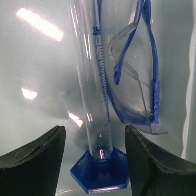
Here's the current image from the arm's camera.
Am I, at my fingertips, closer than 2.1 cm to the cylinder seen at <90, 81>?
no
